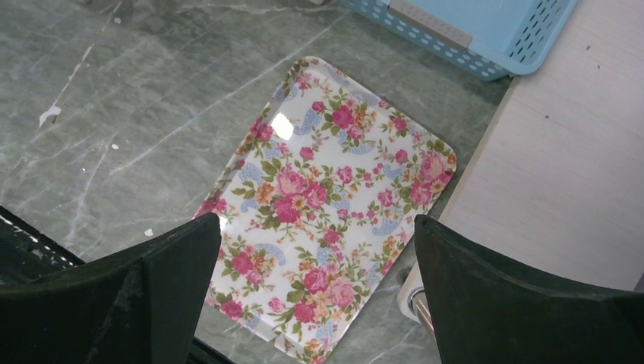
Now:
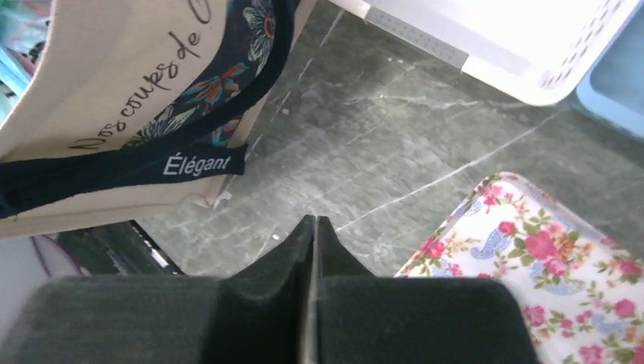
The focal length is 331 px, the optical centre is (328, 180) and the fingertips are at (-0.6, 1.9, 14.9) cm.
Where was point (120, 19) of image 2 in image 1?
out of view
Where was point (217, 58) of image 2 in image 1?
out of view
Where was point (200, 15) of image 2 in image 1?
out of view
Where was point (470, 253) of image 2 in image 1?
[293, 131]
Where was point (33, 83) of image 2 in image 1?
out of view
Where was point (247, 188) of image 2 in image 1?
[79, 100]
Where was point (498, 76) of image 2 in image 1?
out of view
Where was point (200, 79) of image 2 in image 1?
out of view
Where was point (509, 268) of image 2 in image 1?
[323, 139]
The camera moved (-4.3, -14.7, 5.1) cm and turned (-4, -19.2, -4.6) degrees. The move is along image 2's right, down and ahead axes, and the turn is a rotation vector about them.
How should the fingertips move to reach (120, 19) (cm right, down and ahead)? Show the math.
Match in image 1: out of view, so can't triangulate
Depth ≈ 15.0 cm
Right of the camera ≈ -9.6 cm
Down from the camera ≈ -7.4 cm
From the fingertips = (right, down, depth) - fingertips = (-9.6, -7.4, 15.0) - (-0.6, 1.9, 14.9) = (-9.0, -9.3, 0.1) cm
Would closing now pinch that exact spot? no
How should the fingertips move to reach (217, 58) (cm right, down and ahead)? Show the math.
Match in image 1: out of view, so can't triangulate
Depth ≈ 21.7 cm
Right of the camera = (x - centre x) * depth / focal length = (217 - 328) * 21.7 / 331 = -7.3 cm
Down from the camera = (y - centre y) * depth / focal length = (58 - 180) * 21.7 / 331 = -8.0 cm
From the fingertips = (right, down, depth) - fingertips = (-7.3, -8.0, 21.7) - (-0.6, 1.9, 14.9) = (-6.7, -9.9, 6.8) cm
Would closing now pinch that exact spot? no
